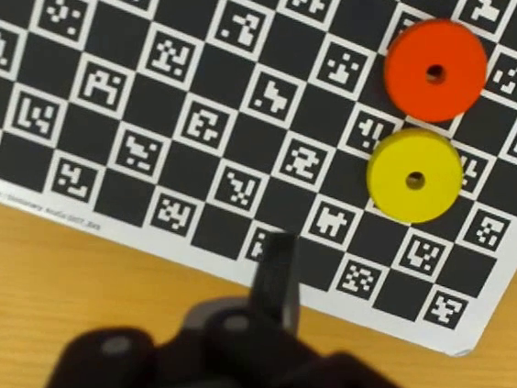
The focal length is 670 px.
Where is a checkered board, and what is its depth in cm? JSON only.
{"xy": [93, 9], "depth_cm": 24.2}
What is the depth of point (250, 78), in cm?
25.2
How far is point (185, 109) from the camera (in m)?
0.255
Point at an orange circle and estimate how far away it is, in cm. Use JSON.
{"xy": [435, 61], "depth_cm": 24.1}
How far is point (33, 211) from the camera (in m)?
0.266
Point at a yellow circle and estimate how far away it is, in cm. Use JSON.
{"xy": [414, 165], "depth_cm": 25.4}
